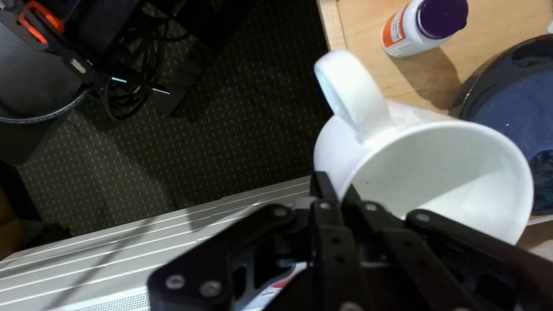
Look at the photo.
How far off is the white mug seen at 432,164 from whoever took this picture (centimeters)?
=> About 19.2 centimeters
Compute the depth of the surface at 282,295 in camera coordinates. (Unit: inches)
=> About 3.3 inches
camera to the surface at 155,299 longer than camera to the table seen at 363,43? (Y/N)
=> N
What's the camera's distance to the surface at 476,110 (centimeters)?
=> About 37.9 centimeters
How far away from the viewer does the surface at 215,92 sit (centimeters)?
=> About 111.4 centimeters
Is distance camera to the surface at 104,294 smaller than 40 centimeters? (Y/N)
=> N
